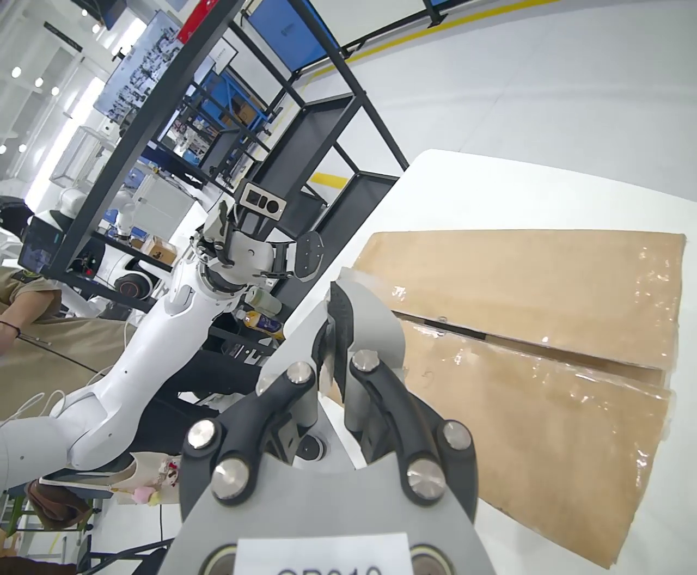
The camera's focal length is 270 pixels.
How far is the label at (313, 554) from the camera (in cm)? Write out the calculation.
Actual span ≈ 3.4 cm
Opposite edges: (236, 554), (410, 554)
Span in pixels = 410 - 236 = 174 px
Depth = focal length · actual span / span in pixels = 270 · 3.4 / 174 = 5.3 cm
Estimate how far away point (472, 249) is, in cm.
27.7
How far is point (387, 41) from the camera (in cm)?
252.5
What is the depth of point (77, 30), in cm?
274.5
